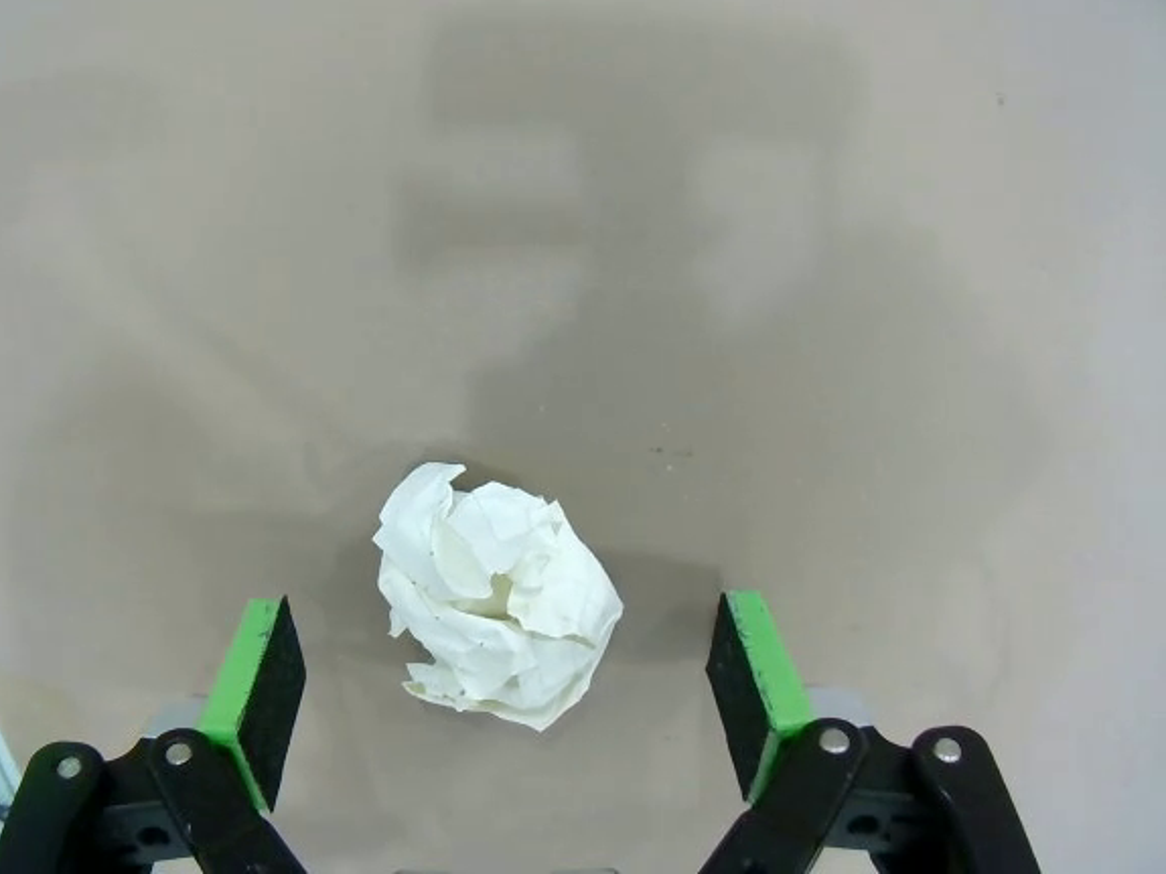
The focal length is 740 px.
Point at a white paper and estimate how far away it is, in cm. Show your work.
Location: (487, 574)
Edge pixels: (382, 559), (606, 645)
Size in pixels = √((606 - 382)² + (645 - 559)²) = 240 px
Real size ≈ 4.3 cm
Distance = focal length · real size / size in pixels = 740 · 4.3 / 240 = 13.3 cm
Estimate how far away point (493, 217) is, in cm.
13.3
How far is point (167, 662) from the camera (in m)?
0.169
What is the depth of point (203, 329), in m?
0.145
